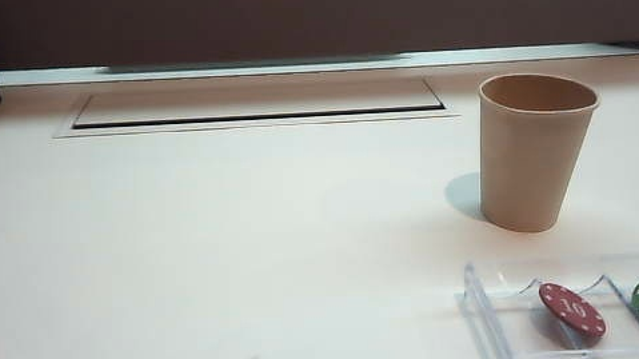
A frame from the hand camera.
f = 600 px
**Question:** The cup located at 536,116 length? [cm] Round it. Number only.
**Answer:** 11

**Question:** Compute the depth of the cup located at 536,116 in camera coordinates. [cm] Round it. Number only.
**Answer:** 37

